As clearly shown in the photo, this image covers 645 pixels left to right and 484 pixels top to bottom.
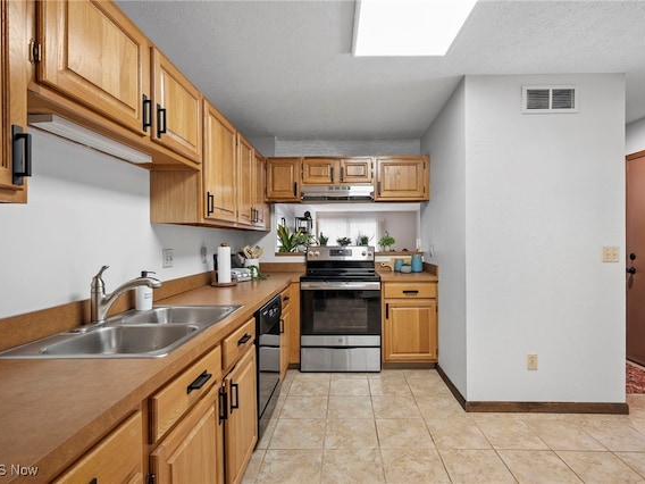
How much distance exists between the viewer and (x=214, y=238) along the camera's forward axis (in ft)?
10.8

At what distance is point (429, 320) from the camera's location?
3.40 m

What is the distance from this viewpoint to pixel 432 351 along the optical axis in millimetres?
3386

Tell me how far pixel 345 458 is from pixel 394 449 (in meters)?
0.31

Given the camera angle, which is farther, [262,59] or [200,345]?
[262,59]

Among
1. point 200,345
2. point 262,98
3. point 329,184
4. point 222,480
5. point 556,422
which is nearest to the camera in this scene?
point 200,345

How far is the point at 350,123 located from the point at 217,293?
2.13m

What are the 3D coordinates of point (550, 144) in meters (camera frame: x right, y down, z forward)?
(1.67, -0.71, 2.51)

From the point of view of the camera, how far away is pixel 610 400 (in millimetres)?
2457

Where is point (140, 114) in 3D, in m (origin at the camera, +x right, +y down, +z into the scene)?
(-0.75, -0.53, 1.50)

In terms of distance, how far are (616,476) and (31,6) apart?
3.09 m

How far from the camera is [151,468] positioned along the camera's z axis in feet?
3.26

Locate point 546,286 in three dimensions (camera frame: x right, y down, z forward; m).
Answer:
(1.64, 0.33, 2.51)

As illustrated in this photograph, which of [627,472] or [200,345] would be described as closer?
[200,345]

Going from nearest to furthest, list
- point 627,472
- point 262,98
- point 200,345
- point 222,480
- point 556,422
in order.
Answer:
1. point 200,345
2. point 222,480
3. point 627,472
4. point 556,422
5. point 262,98

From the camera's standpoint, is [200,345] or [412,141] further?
[412,141]

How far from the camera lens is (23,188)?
0.94m

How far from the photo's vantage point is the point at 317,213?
4.30m

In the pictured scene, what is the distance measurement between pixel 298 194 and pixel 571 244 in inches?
98.8

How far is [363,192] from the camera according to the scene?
3.80m

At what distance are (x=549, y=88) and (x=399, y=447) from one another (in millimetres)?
2673

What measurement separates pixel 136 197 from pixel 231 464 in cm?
148

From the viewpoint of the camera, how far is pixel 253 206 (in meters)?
3.32
